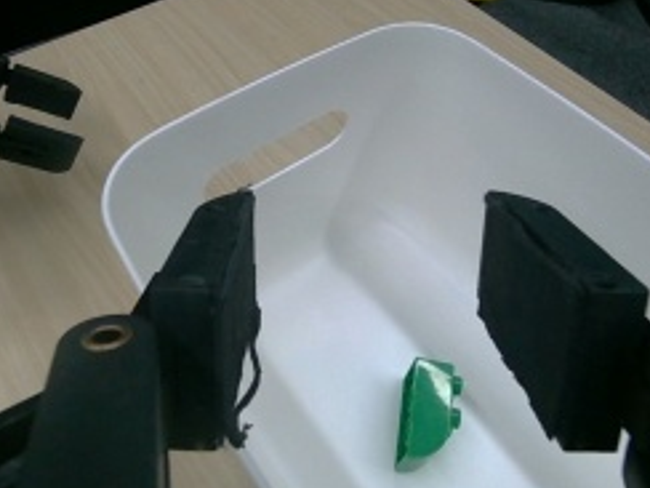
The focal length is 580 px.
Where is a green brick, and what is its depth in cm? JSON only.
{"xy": [427, 409], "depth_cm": 27.6}
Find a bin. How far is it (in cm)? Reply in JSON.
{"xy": [153, 164], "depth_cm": 22.7}
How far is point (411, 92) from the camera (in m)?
0.29
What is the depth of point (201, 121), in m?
0.23
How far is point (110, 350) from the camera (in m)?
0.06
